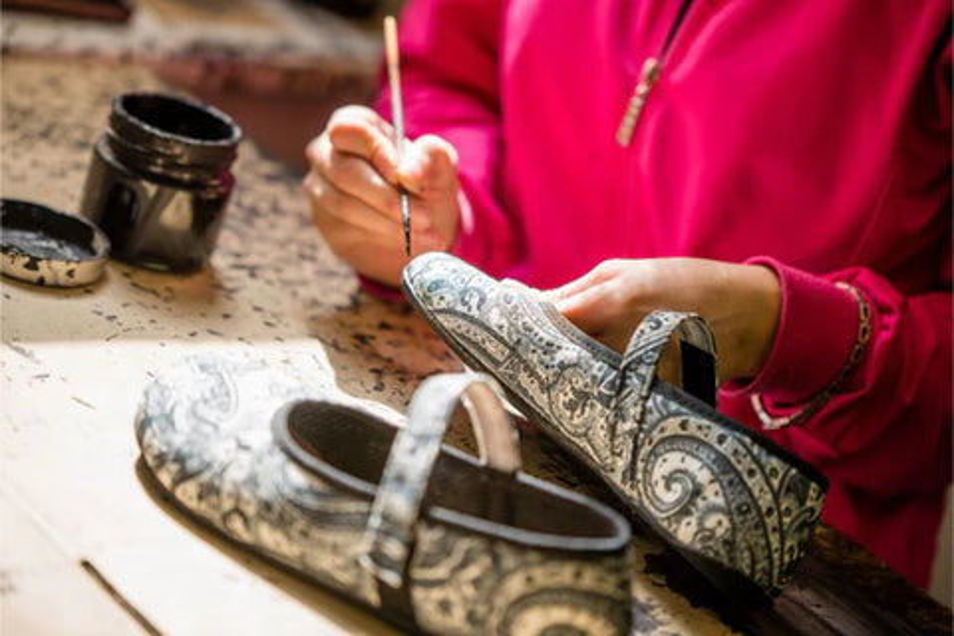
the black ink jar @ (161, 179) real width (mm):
78
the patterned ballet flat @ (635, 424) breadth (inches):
3.2
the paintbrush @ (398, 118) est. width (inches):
0.2
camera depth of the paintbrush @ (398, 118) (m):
1.070
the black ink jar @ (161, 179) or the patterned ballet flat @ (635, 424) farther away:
black ink jar
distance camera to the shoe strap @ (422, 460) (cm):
76.1
